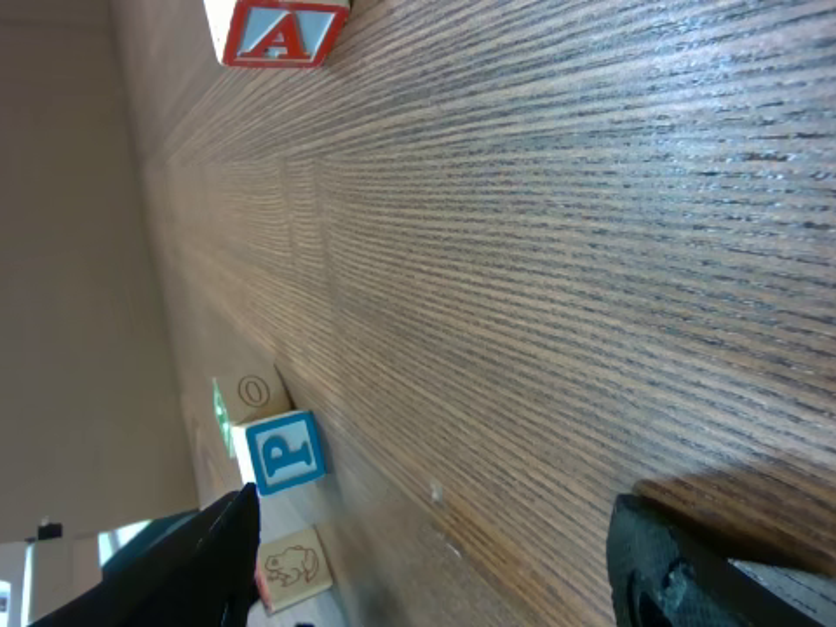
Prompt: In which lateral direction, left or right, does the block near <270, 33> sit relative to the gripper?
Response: left

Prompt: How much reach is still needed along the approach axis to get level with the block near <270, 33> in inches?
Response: 3.6 inches

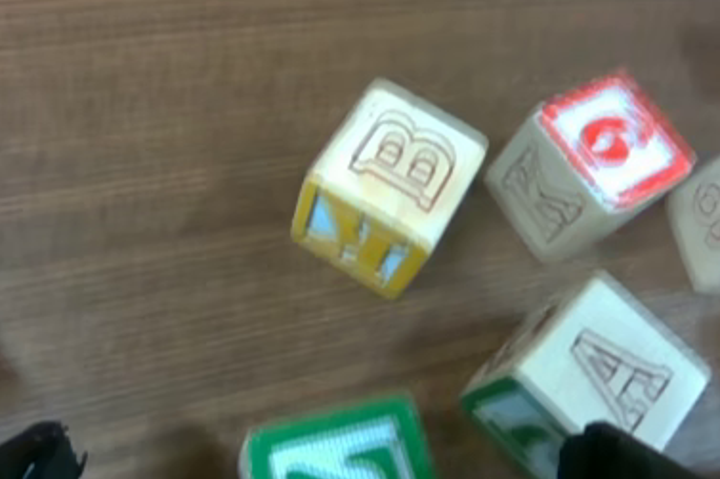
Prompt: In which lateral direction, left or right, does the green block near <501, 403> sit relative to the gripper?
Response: right

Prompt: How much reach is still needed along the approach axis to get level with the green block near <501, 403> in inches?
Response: 1.0 inches

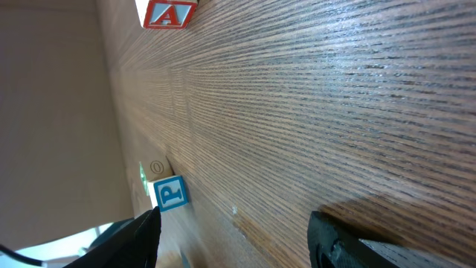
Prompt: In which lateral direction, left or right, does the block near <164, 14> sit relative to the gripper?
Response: left

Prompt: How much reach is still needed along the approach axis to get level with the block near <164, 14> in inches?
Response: 3.6 inches

